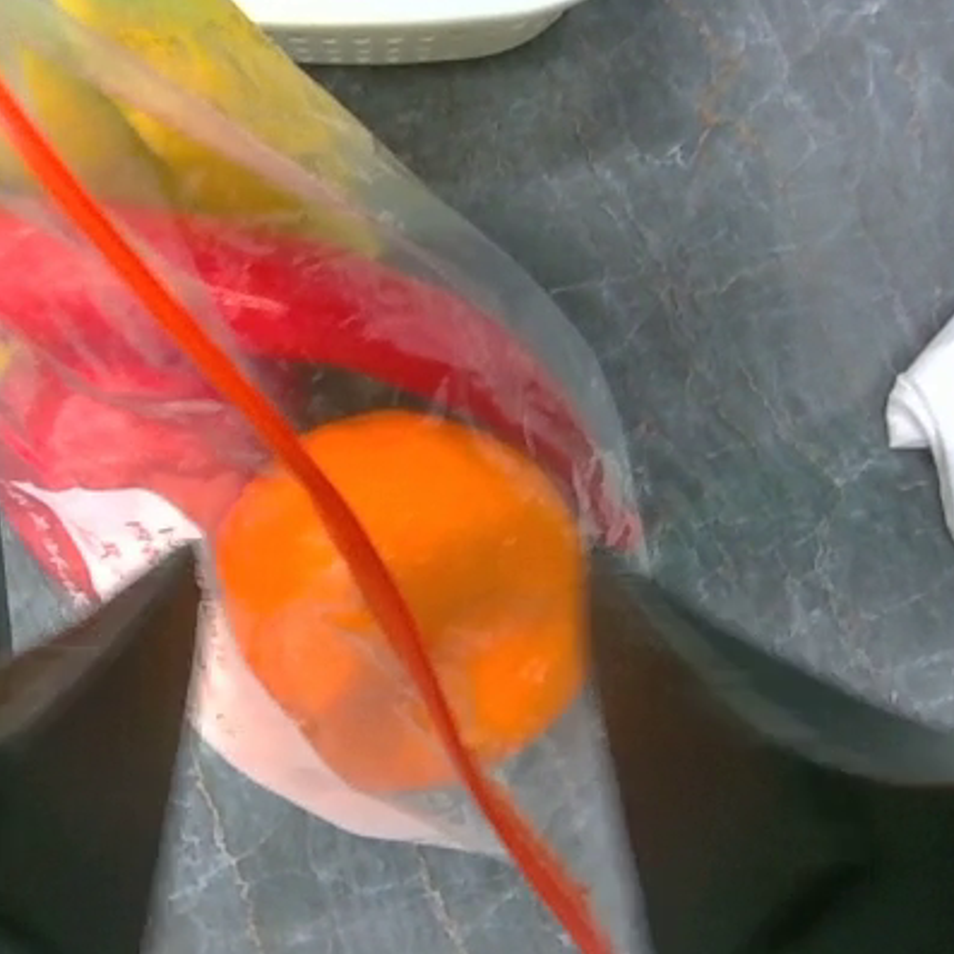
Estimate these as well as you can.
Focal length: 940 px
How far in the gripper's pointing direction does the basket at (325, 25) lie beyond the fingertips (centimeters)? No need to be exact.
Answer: about 20 centimeters
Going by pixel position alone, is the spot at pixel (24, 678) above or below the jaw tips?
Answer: below
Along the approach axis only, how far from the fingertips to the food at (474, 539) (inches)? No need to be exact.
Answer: about 1 inch
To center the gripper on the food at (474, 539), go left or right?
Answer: right
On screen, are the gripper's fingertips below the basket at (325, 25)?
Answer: yes
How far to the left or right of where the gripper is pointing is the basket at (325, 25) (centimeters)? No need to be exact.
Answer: left: 2 centimeters
